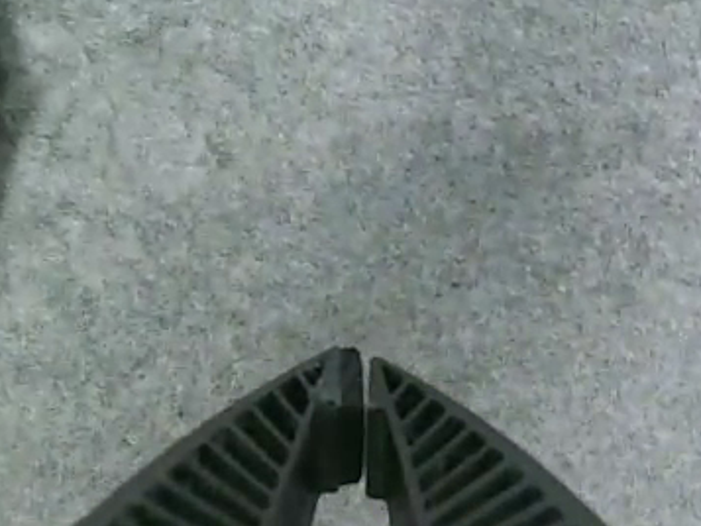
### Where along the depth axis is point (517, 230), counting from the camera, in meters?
Point (517, 230) sits about 0.352 m away.

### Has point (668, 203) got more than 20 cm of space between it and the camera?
Yes.

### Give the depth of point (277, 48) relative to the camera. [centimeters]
Roughly 34.0 cm from the viewpoint.

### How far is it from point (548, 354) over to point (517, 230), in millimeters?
It's about 51 mm.

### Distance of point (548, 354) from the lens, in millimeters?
Point (548, 354) sits about 348 mm away.

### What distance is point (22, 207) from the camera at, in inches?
It's 12.4 in away.

